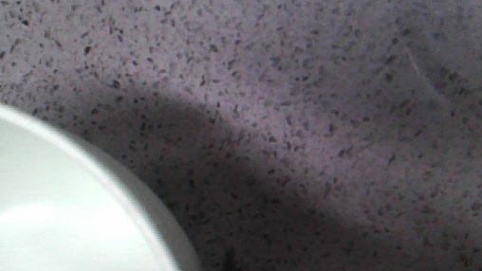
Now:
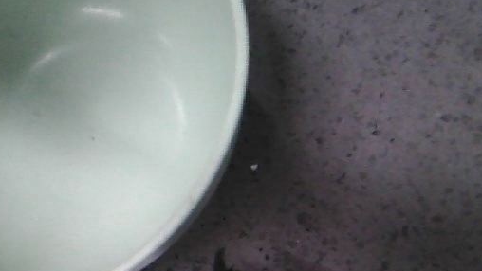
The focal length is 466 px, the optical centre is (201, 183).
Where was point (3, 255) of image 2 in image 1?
out of view
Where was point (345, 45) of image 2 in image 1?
[332, 194]
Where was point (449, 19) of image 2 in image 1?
[444, 164]
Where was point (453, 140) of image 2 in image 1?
out of view
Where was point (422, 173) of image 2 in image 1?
out of view
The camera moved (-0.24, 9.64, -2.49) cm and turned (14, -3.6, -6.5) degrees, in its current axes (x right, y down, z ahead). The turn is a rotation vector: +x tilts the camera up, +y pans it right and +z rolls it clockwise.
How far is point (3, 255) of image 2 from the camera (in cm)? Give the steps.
Match in image 1: out of view, so can't triangulate
Estimated depth ~ 15.4 cm
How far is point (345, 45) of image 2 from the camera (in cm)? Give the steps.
Match in image 1: (332, 194)
Lens distortion: small
Without the rotation = (332, 194) rotated by (-14, 3.6, 6.5) degrees = (361, 330)
Shift in y = 330 - 45 = 285 px
Pixels from centre = 330 - 183 = 147 px
Depth = (focal length * move down - pixels from centre * move ahead) / shift = (466 * 9.64 - 147 * (-2.49)) / 285 = (4492.24 - (-366.03)) / 285 = 4858.27 / 285 = 17.0 cm
